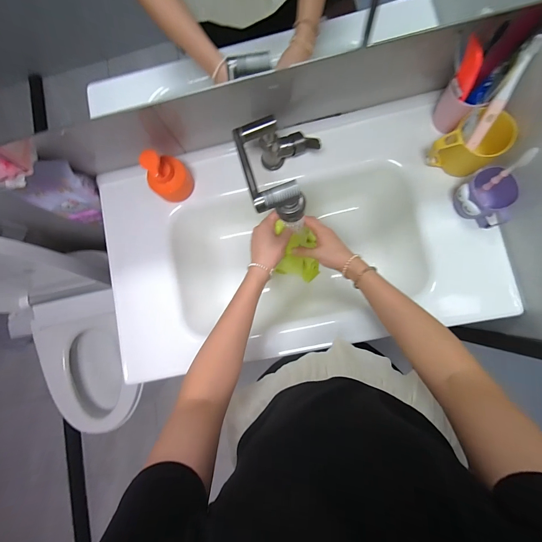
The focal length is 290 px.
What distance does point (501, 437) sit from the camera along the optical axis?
26.3 cm

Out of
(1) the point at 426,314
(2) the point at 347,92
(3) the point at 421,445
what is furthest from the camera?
(2) the point at 347,92

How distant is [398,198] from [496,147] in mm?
188

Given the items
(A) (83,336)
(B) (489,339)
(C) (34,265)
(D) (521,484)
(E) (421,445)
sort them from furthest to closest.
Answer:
1. (A) (83,336)
2. (C) (34,265)
3. (B) (489,339)
4. (E) (421,445)
5. (D) (521,484)

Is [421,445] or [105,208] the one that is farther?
[105,208]

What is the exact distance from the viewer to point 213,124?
65.8 centimetres

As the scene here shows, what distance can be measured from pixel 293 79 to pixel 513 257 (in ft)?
1.869

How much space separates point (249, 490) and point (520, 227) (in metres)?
0.652

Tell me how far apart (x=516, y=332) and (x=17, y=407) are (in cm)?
209.2

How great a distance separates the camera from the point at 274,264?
490 millimetres

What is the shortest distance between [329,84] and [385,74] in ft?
0.355

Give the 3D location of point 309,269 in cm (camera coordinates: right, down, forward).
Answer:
(9.4, -0.3, 71.6)

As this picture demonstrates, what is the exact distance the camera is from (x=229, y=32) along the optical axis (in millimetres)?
675

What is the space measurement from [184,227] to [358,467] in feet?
1.819

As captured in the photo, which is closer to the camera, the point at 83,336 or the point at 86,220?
the point at 86,220

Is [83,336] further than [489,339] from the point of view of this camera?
Yes

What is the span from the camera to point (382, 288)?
0.441 metres

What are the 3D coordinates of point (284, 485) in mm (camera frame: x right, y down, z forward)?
(17, 268, 366)

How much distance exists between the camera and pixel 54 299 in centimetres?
109.6

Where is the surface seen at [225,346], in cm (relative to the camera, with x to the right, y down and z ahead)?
(-6.7, 11.0, 42.6)

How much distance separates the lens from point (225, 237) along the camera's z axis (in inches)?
28.40

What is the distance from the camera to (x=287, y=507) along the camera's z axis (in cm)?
35.7

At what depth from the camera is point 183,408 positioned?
36.2cm
